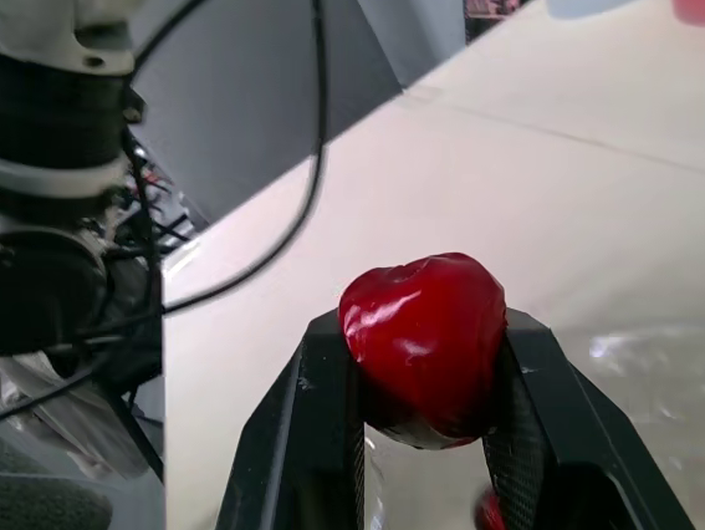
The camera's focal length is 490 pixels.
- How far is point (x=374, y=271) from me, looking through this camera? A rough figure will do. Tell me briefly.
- Point (x=374, y=271) has a depth from the camera of 83mm.
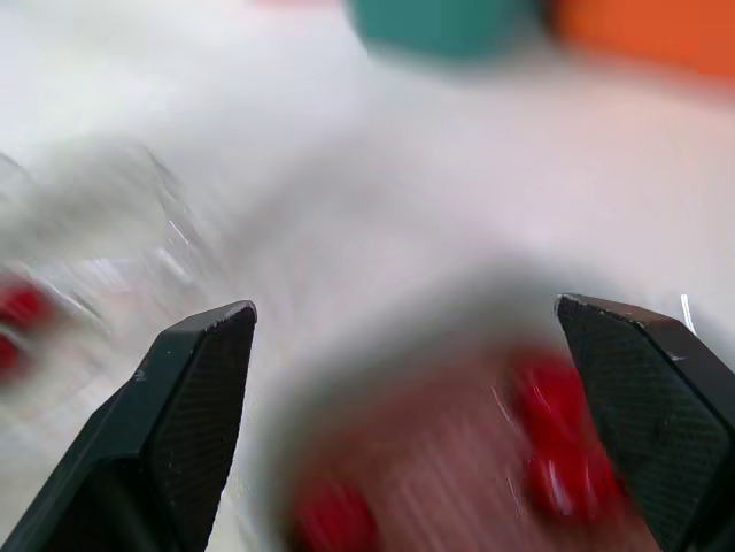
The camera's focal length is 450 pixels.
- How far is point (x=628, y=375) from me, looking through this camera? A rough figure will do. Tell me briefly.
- Point (x=628, y=375) has a depth from the camera of 75mm.
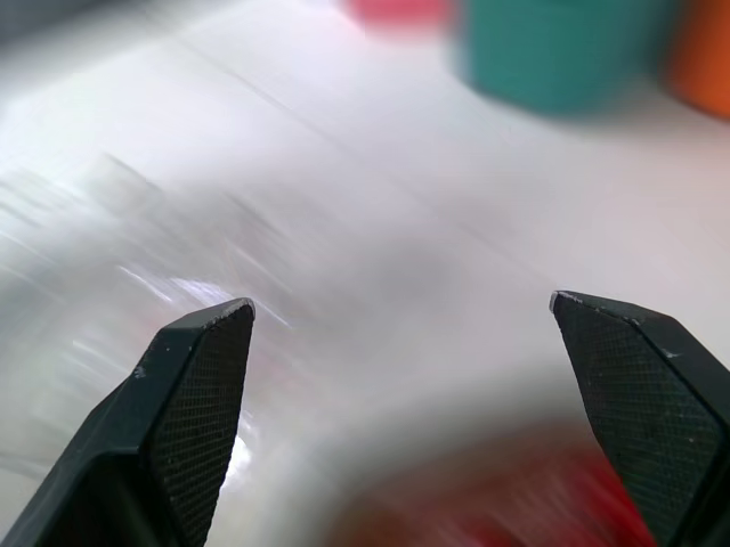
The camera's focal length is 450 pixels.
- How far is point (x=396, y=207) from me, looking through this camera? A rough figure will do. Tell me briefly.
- Point (x=396, y=207) has a depth from the camera of 333mm.
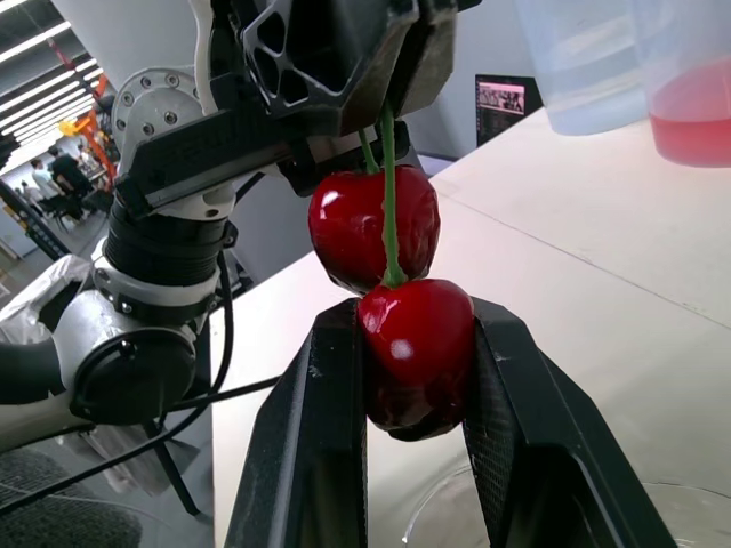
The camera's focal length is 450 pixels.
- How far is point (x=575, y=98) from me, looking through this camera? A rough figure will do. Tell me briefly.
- Point (x=575, y=98) has a depth from the camera of 603mm.
